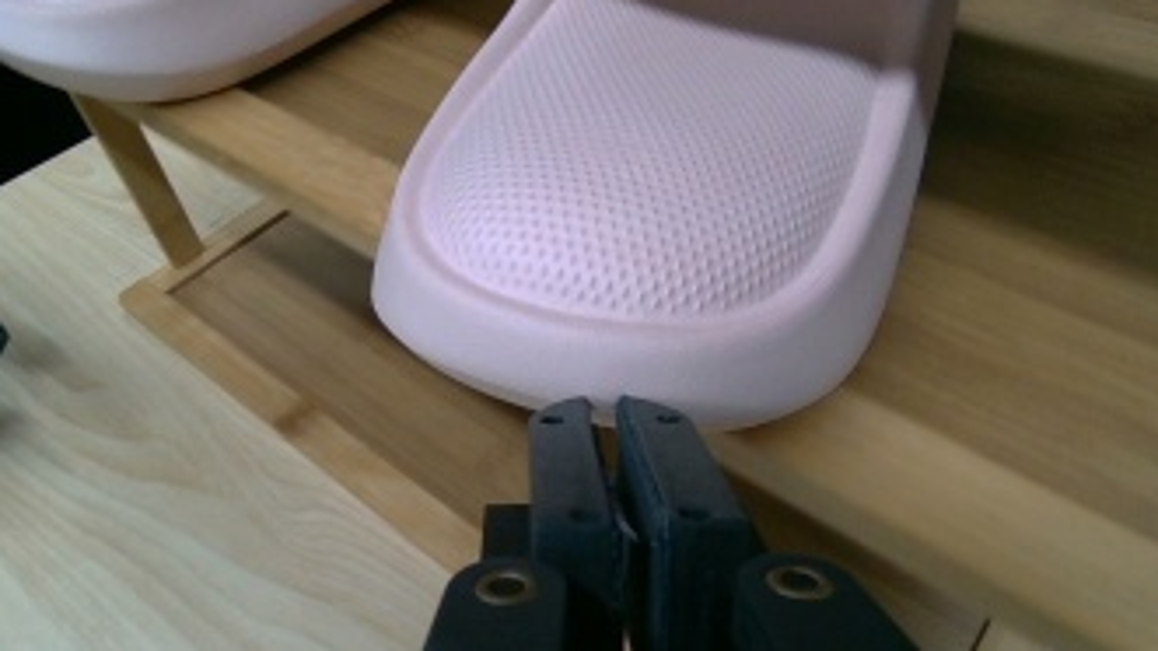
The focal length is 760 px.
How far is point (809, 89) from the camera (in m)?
0.160
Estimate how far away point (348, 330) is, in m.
0.407
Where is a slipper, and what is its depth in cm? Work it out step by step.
Location: (652, 204)
Edges: (407, 164), (908, 214)
Apparent size = √((908 − 407)² + (214 − 164)²) = 503 px
Physical size ≈ 10.1 cm
Distance from the camera = focal length × physical size ÷ apparent size = 760 × 10.1 ÷ 503 = 15.3 cm
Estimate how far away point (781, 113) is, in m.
0.155
